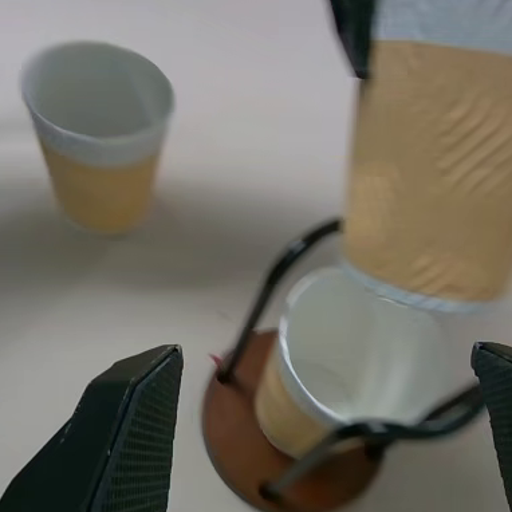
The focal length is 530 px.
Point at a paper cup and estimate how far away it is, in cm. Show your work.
Location: (98, 98)
Opposite edges: (81, 42), (140, 221)
Size in pixels = √((140 - 81)² + (221 - 42)²) = 188 px
Actual size ≈ 10.0 cm
Depth = focal length × actual size / size in pixels = 530 × 10.0 / 188 = 28.2 cm
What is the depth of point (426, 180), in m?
0.141
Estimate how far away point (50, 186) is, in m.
0.329
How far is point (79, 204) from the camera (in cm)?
29.4
